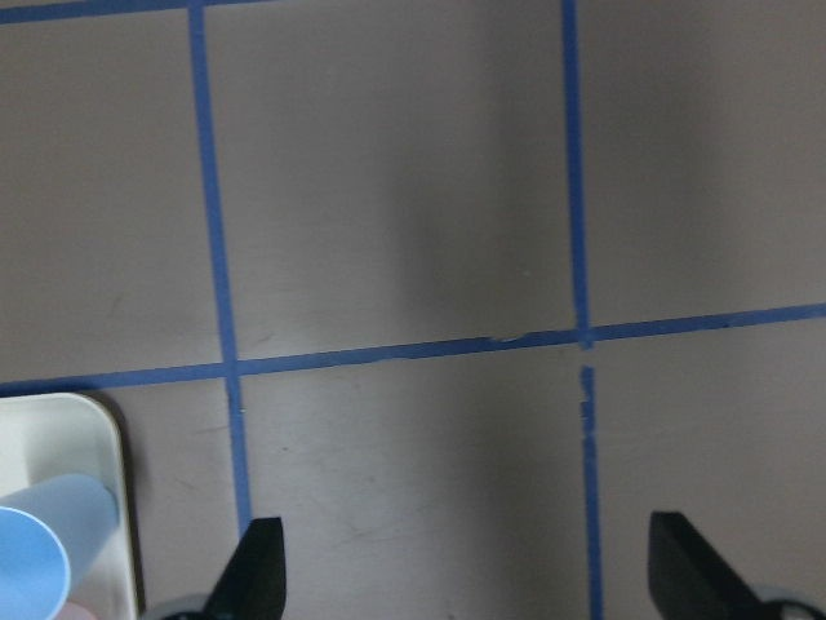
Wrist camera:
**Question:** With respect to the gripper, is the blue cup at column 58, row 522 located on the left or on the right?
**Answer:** Left.

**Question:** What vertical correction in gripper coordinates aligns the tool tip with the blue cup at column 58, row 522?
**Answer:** Down: 8.1 cm.

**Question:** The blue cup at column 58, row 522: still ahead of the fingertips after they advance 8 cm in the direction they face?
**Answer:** Yes.

